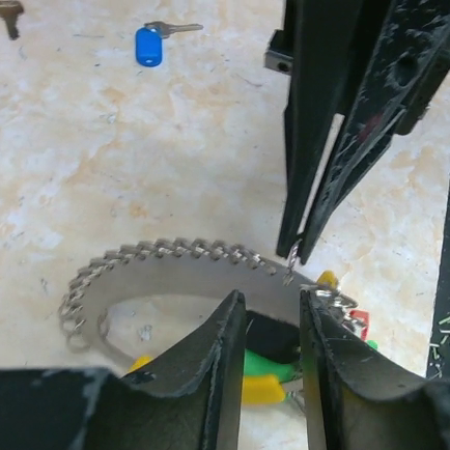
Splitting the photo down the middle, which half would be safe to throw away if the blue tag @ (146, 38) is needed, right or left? right
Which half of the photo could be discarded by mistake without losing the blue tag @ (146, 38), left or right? right
